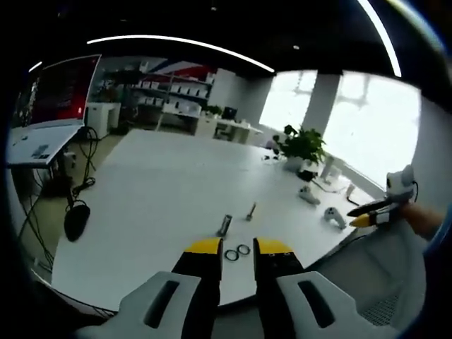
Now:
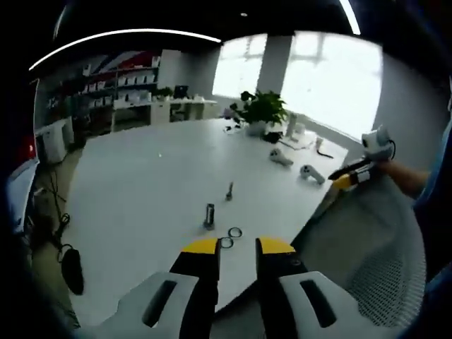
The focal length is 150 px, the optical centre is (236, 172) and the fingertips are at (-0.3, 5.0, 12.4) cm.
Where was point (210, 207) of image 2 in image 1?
[228, 218]
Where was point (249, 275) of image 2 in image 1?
[249, 288]
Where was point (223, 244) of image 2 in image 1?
[229, 256]
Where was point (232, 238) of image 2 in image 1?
[240, 253]
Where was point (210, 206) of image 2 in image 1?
[228, 217]
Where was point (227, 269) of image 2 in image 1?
[230, 278]
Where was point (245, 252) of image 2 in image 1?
[247, 267]
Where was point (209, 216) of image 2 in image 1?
[224, 226]
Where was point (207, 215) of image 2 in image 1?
[223, 225]
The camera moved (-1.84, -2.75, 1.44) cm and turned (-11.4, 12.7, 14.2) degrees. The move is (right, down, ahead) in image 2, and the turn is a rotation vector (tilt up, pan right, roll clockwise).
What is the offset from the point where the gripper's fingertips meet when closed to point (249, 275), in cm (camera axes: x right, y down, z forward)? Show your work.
Same point in image 1: (249, 288)
Lens distortion: too large to triangulate
Estimated depth ≈ 25.2 cm
Right of the camera ≈ 2.7 cm
Down from the camera ≈ 20.9 cm
Offset = (right, down, depth) - fingertips = (2.7, 20.9, 25.2) - (-0.3, 5.0, 12.4) = (3.0, 15.9, 12.8) cm
Is that point where the fingertips would close? no
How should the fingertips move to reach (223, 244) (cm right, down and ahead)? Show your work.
Same point in image 1: (229, 256)
Lens distortion: too large to triangulate
Estimated depth ≈ 31.2 cm
Right of the camera ≈ -2.9 cm
Down from the camera ≈ 16.3 cm
Offset = (right, down, depth) - fingertips = (-2.9, 16.3, 31.2) - (-0.3, 5.0, 12.4) = (-2.6, 11.3, 18.8) cm
Is that point where the fingertips would close? no
